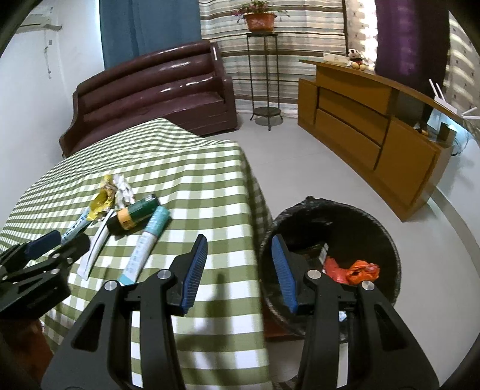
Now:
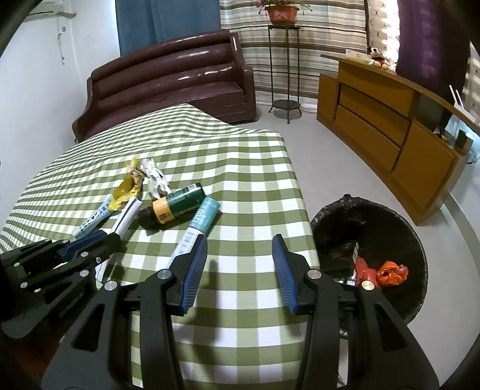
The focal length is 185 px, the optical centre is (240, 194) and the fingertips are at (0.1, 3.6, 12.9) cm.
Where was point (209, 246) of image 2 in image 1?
[159, 246]
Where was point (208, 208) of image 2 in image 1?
[159, 215]
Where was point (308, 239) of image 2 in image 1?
[246, 240]
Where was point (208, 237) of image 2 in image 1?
[159, 239]
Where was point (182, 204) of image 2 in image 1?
[140, 212]
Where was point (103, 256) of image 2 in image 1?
[74, 256]
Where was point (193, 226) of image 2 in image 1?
[147, 230]
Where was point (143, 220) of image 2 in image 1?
[112, 227]
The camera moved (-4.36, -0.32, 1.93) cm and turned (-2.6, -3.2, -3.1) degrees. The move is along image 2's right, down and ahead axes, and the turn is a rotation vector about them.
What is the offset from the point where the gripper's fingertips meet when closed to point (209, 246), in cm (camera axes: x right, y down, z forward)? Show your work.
Same point in image 1: (159, 246)
Lens distortion: too large to triangulate
Depth ≈ 14.3 cm
Right of the camera = (x − centre x) × depth ÷ focal length = (209 − 240) × 14.3 ÷ 185 = -2.4 cm
Down from the camera = (y − centre y) × depth ÷ focal length = (246 − 194) × 14.3 ÷ 185 = 4.0 cm
From the fingertips = (right, down, depth) − fingertips = (-2.4, 4.0, 14.3) − (0.1, 3.6, 12.9) = (-2.5, 0.4, 1.4) cm
Would the fingertips close on that exact spot? maybe
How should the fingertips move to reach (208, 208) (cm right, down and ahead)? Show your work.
Same point in image 1: (159, 215)
Lens distortion: too large to triangulate
Depth ≈ 15.3 cm
Right of the camera = (x − centre x) × depth ÷ focal length = (208 − 240) × 15.3 ÷ 185 = -2.6 cm
Down from the camera = (y − centre y) × depth ÷ focal length = (208 − 194) × 15.3 ÷ 185 = 1.2 cm
From the fingertips = (right, down, depth) − fingertips = (-2.6, 1.2, 15.3) − (0.1, 3.6, 12.9) = (-2.7, -2.4, 2.4) cm
Would the fingertips close on that exact spot? no
